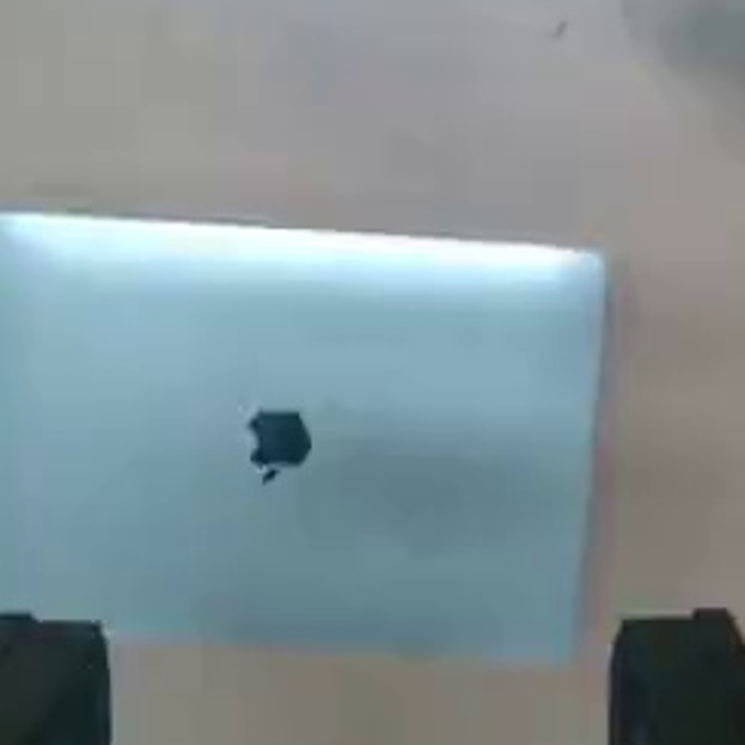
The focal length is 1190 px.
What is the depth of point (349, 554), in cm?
58.8
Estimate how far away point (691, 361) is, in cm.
58.1
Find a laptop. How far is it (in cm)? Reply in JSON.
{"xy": [254, 435], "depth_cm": 57.7}
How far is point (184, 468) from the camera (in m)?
0.58
